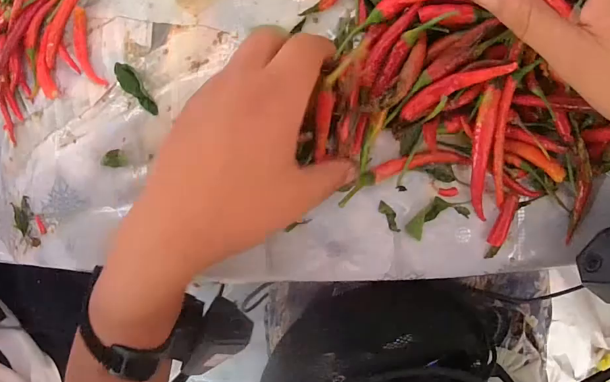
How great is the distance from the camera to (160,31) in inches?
10.32

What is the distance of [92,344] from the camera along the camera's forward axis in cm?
19.8

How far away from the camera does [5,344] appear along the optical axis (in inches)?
17.65

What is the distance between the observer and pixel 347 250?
0.256 meters

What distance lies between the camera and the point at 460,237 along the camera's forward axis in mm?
244

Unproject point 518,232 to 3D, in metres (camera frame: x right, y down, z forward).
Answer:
(0.140, 0.028, 0.239)

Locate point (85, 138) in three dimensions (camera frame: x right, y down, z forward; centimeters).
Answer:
(-16.7, -3.9, 27.5)

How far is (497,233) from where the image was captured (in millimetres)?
236

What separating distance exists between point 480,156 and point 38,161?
334 millimetres

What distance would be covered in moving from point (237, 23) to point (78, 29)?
0.135m

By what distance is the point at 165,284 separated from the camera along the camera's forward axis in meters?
0.177

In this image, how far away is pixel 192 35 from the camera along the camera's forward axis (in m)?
0.260

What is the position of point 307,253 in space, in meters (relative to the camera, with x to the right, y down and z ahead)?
(0.002, 0.040, 0.261)

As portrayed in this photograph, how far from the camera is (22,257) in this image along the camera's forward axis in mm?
299

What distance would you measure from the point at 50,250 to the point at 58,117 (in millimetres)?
112
